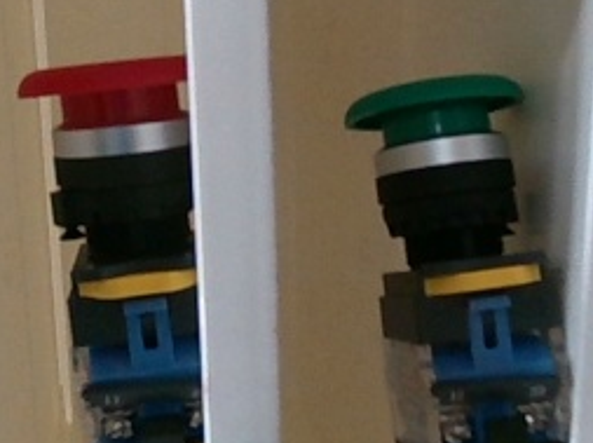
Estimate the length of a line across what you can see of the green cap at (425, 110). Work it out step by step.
Real size ≈ 3.6 cm
Opposite edges: (345, 122), (521, 96)
Size in the image = √((521 - 345)² + (122 - 96)²) = 178 px
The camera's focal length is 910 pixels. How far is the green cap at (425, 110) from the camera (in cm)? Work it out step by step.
Depth = focal length × real size / size in the image = 910 × 3.6 / 178 = 18.4 cm
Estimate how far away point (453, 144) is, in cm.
18.3
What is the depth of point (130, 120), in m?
0.175
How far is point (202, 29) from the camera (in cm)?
12.7
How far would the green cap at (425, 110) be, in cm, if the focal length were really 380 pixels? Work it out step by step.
Depth = focal length × real size / size in the image = 380 × 3.6 / 178 = 7.7 cm
